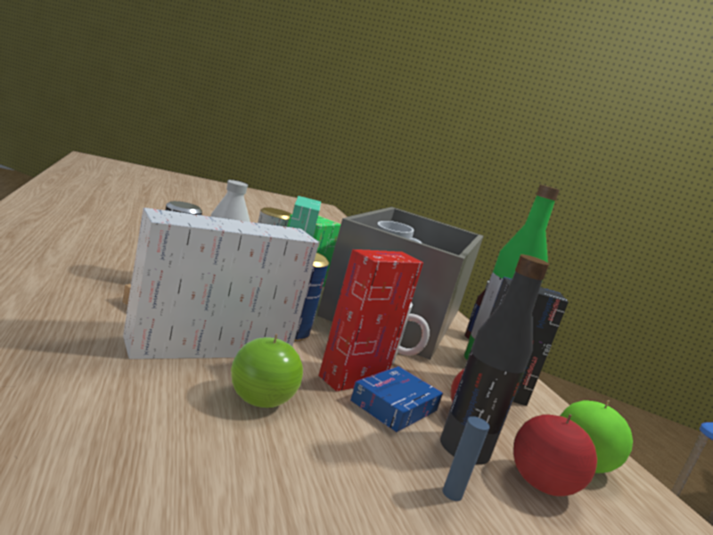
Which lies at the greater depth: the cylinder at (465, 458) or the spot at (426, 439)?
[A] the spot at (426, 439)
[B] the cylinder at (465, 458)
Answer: [A]
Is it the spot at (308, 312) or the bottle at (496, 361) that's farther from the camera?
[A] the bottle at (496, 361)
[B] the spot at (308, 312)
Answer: [B]
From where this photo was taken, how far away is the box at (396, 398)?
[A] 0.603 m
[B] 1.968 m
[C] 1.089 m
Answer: [A]
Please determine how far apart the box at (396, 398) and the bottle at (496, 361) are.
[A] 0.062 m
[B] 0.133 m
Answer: [B]
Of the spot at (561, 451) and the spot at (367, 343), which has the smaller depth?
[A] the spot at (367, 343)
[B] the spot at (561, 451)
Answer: [B]
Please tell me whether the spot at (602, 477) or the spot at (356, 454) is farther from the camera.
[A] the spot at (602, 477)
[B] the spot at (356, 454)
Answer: [A]
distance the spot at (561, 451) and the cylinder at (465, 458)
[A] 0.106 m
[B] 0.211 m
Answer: [A]
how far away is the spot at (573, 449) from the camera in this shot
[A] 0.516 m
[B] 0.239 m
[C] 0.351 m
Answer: [A]
